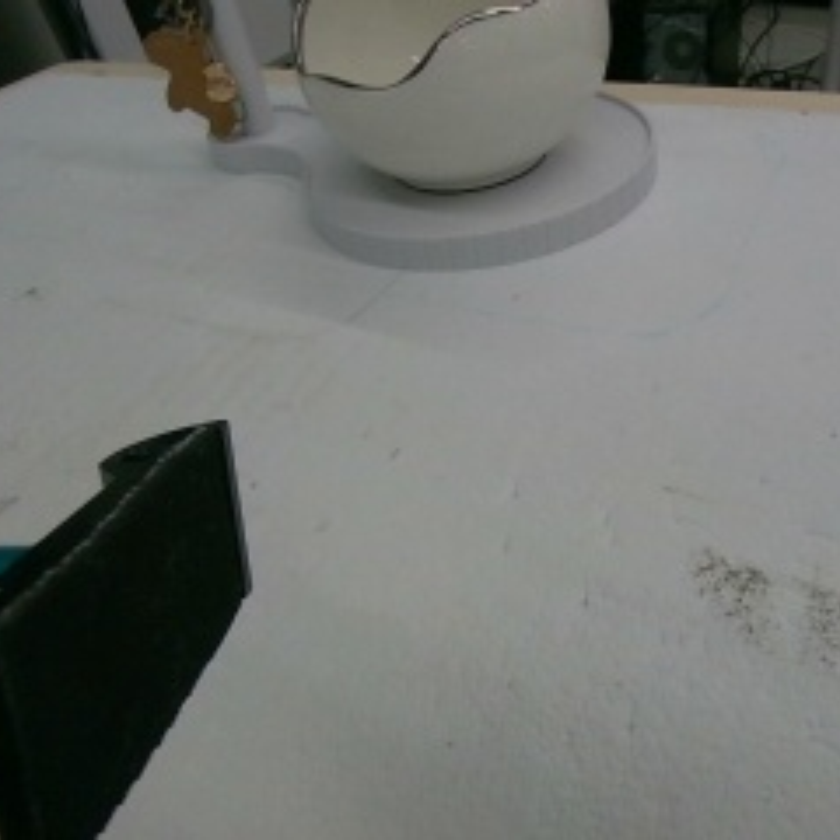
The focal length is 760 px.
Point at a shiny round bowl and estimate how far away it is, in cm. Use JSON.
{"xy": [446, 82], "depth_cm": 27.5}
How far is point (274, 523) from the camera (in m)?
0.22
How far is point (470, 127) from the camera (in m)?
0.29
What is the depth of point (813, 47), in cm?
201.9
